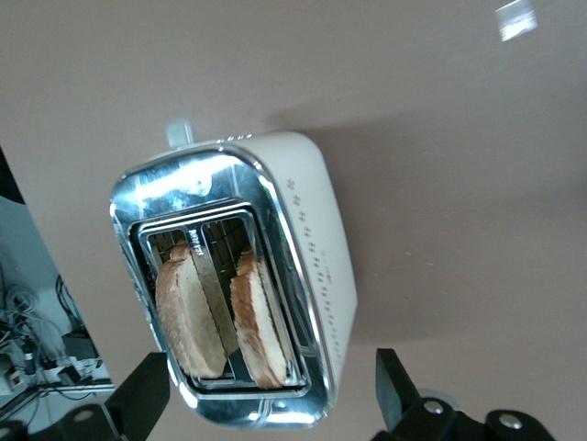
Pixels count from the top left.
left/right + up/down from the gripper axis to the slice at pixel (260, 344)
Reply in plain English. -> Move the gripper 0.016 m to the left and 0.031 m down.
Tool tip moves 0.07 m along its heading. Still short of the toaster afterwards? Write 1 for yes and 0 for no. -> 1
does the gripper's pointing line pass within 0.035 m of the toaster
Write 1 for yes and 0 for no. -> 0
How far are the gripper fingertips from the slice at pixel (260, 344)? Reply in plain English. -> roughly 0.091 m
